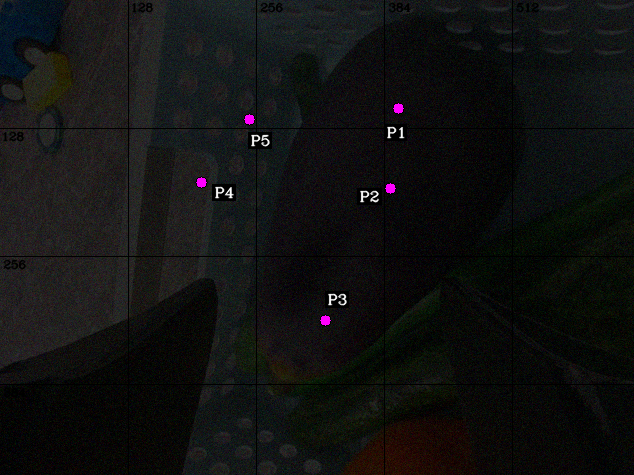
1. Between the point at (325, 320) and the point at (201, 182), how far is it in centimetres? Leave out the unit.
16.1
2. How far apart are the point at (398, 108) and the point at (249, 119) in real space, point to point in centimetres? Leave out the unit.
9.6
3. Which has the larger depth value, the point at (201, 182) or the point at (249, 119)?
point at (201, 182)
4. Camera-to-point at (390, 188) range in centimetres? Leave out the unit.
12.3
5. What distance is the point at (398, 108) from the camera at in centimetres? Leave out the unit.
11.9
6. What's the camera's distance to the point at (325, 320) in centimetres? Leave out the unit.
14.2
